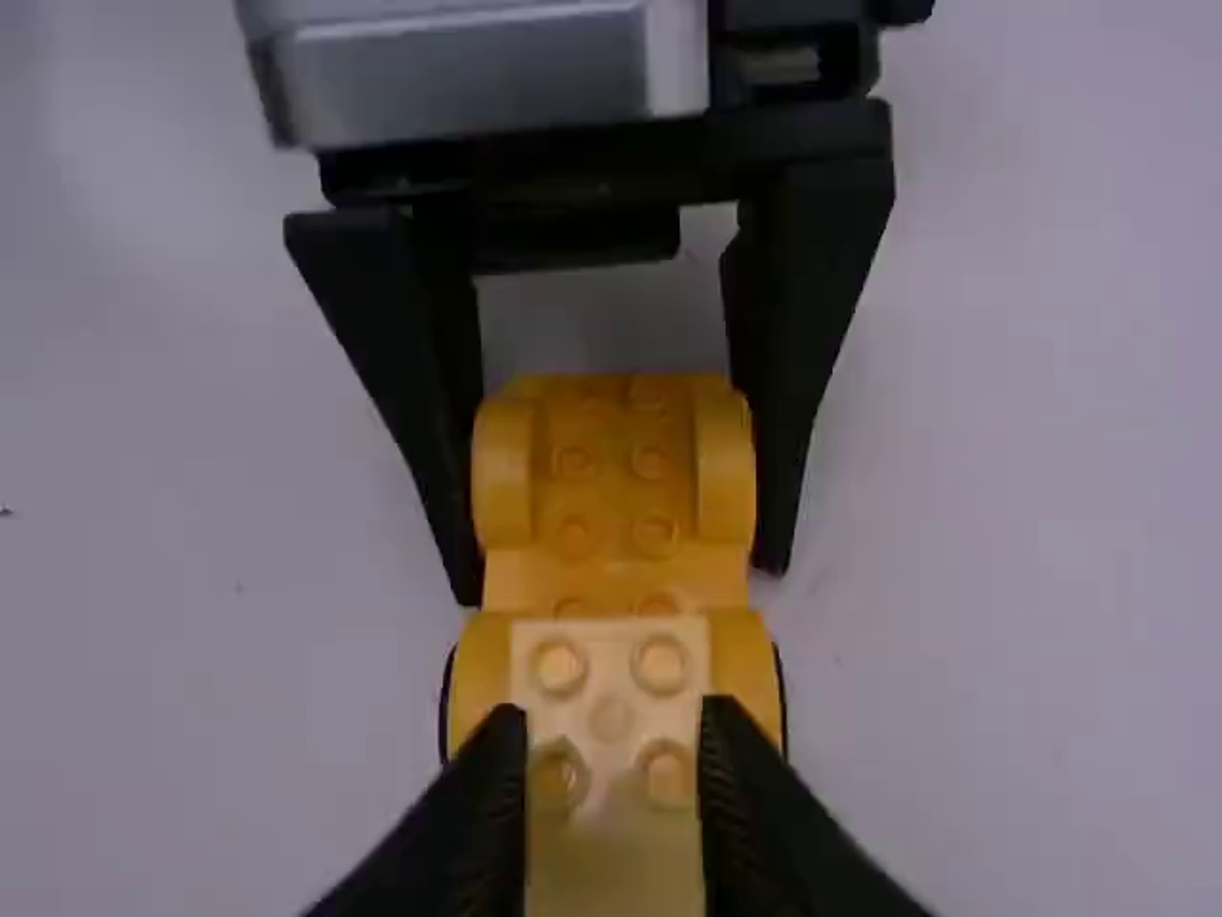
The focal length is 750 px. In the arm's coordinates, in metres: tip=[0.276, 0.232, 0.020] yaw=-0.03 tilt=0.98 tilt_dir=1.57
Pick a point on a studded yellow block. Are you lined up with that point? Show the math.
Studded yellow block: pixel (613, 482)
Going straight down, the gripper lands at: (625, 767)
Offset right in the image ≈ -0.003 m
Offset up in the image ≈ 0.056 m
Image right, in the arm's axes = (cos(yaw), sin(yaw)) = (cos(-0.03), sin(-0.03)) = (1.000, -0.030)
Image up, in the arm's axes = (-sin(yaw), cos(yaw)) = (0.030, 1.000)
Move = offset right × image right + offset up × image up = -0.003 × (1.000, -0.030) + 0.056 × (0.030, 1.000) = (-0.001, 0.056) m
Target = tip + move = (0.276, 0.232) + (-0.001, 0.056) = (0.275, 0.288) m
Distance to move = √((-0.001)² + 0.056²) = 0.056 m
Lined up (within 0.02 m)? 0.056 ≥ 0.02, so no
